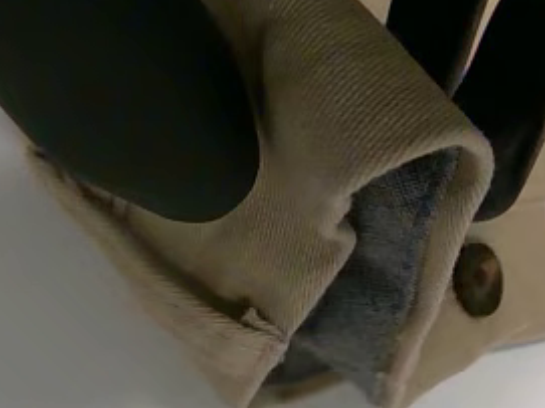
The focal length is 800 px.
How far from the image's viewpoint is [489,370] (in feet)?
0.685

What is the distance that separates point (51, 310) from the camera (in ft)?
0.556

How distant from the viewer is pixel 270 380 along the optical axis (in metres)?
0.182

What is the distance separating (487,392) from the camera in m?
0.206

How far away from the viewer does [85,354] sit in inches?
6.62

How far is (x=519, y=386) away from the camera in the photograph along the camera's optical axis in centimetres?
21.1

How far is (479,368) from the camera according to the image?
208mm

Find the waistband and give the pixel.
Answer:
(326, 103)

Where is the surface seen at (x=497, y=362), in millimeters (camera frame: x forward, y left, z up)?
(211, -62, -44)

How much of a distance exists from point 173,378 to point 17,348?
0.107ft

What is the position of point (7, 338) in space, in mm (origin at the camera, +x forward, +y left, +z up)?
(163, 53, -27)

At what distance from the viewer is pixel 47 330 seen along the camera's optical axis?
6.59 inches
